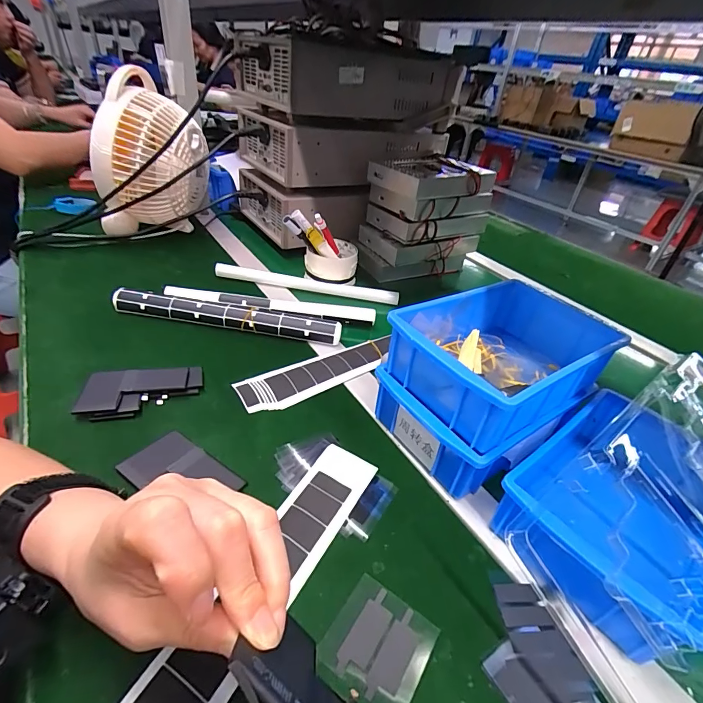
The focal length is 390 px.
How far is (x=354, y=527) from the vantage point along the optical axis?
0.317 m

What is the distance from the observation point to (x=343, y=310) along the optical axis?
0.556 m

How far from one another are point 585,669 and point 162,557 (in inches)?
11.24

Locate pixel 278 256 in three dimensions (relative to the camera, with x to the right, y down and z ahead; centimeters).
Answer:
(-13.7, -17.9, 73.1)

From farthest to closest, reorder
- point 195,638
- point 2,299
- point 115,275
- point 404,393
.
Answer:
point 2,299, point 115,275, point 404,393, point 195,638

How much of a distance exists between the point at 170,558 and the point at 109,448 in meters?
0.298

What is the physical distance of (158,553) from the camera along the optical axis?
0.127 metres

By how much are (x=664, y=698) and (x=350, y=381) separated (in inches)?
13.60

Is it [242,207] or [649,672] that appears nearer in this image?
[649,672]

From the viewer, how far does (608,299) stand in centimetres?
78.2

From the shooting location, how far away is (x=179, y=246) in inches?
28.41

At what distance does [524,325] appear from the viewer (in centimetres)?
45.0

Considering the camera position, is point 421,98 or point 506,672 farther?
point 421,98

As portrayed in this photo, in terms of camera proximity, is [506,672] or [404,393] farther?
[404,393]

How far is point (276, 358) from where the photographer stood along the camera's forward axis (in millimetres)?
473

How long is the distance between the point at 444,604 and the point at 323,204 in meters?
0.618

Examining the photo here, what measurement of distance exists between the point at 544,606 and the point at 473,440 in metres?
0.125

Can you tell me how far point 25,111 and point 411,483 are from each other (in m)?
1.504

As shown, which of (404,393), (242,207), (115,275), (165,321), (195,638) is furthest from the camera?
(242,207)

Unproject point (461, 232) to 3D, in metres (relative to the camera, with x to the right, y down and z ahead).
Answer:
(0.202, -0.218, 0.712)

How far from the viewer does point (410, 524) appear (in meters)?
0.328

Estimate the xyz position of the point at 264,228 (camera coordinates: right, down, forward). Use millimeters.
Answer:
(-167, -237, 750)

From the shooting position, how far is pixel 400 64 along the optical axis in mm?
655
